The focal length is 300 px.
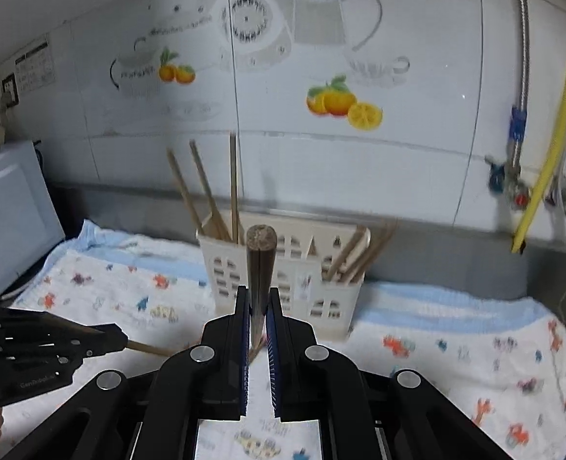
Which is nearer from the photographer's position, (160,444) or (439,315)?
(160,444)

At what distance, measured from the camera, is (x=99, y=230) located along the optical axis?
557mm

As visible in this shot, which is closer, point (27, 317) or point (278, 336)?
point (278, 336)

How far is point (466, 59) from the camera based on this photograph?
27.8 cm

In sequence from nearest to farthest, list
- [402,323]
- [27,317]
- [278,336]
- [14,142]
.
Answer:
[278,336] → [27,317] → [402,323] → [14,142]

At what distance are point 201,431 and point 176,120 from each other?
1.429 ft

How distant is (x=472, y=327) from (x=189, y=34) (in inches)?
23.53

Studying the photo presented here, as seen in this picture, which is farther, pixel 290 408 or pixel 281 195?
pixel 281 195

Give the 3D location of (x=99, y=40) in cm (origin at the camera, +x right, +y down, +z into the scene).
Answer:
(-30.8, -32.7, 36.6)

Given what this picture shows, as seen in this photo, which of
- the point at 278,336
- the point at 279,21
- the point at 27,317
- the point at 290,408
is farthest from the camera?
the point at 279,21

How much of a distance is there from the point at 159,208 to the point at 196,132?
15.4 centimetres

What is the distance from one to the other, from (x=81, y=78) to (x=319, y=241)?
1.689ft

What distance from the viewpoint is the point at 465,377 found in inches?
12.08

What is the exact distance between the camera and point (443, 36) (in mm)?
272

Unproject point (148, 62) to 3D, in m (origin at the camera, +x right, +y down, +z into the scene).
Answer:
(-0.204, -0.261, 0.379)

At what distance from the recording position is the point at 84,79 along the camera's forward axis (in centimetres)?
41.4

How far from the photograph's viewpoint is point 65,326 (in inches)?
7.40

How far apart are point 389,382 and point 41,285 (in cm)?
61.8

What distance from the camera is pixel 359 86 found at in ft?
1.113

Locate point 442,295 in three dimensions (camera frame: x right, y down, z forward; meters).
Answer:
(0.260, 0.106, 0.430)

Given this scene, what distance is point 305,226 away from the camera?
1.188ft

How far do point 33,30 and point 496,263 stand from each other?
0.979m

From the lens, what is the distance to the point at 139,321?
0.396 metres
